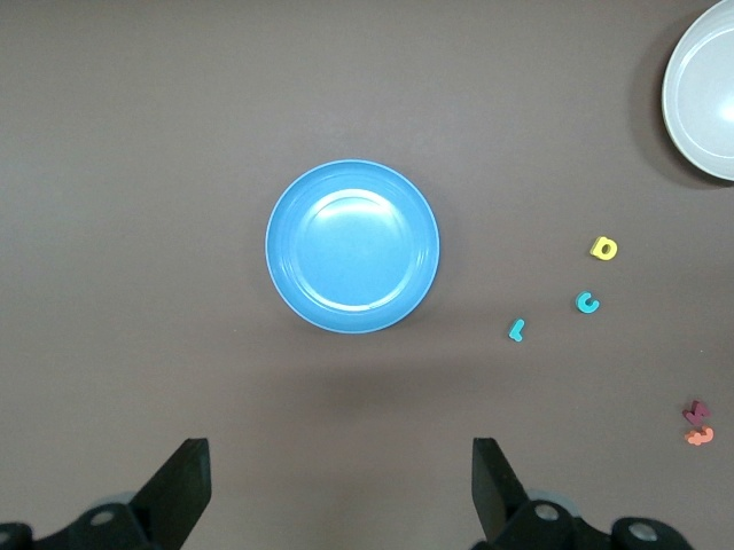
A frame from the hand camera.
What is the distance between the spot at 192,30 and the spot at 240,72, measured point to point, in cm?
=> 7cm
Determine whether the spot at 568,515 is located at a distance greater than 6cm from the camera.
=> yep
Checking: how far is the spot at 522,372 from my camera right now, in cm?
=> 54cm
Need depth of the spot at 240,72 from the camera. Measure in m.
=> 0.51m
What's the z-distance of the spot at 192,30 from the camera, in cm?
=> 50cm
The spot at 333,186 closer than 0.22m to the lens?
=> nope
